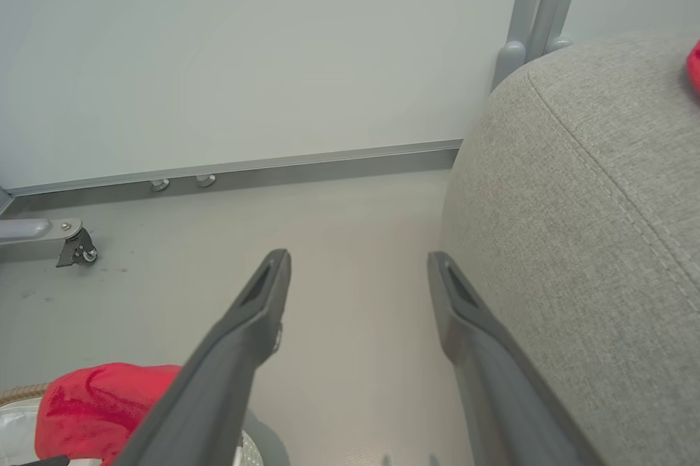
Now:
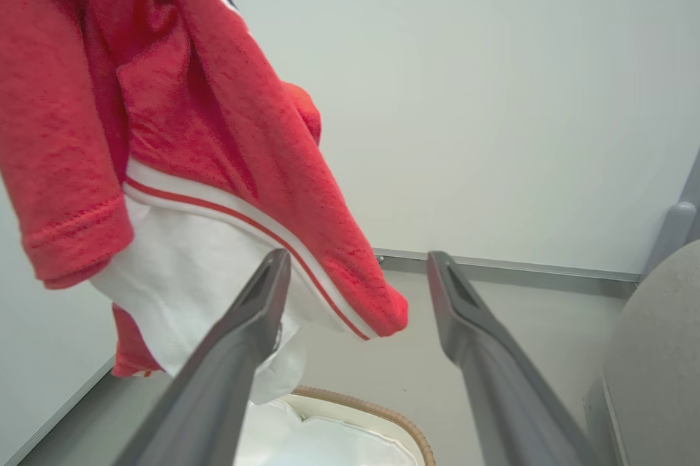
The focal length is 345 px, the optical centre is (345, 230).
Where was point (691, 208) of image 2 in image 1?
[520, 47]
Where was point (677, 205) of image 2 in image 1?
[506, 47]
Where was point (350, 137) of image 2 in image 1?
[90, 11]
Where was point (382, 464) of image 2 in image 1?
hidden
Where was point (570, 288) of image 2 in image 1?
[418, 167]
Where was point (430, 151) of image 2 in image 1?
[209, 16]
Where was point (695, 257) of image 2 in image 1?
[511, 91]
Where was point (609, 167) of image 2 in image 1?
[429, 8]
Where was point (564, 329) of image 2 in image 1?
[412, 212]
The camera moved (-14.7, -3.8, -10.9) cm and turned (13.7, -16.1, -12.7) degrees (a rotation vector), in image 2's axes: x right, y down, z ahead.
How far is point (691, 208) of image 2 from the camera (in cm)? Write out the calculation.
Match in image 1: (520, 47)
Lens distortion: too large to triangulate
Depth ≈ 53.8 cm
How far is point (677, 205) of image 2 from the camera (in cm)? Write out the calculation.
Match in image 1: (506, 47)
Lens distortion: too large to triangulate
Depth ≈ 54.7 cm
